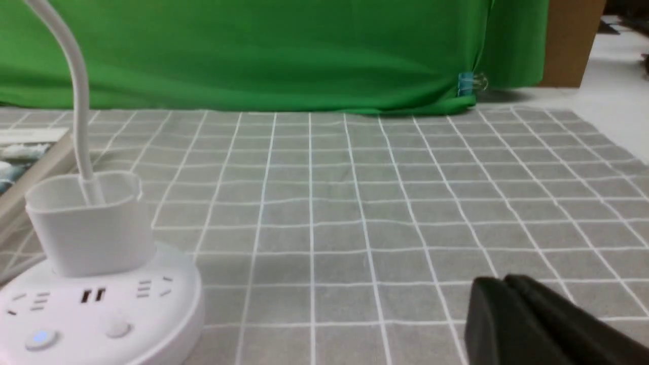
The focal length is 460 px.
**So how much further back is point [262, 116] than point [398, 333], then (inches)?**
12 inches.

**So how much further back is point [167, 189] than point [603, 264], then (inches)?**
3 inches.

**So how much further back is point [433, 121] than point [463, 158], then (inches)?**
3 inches.

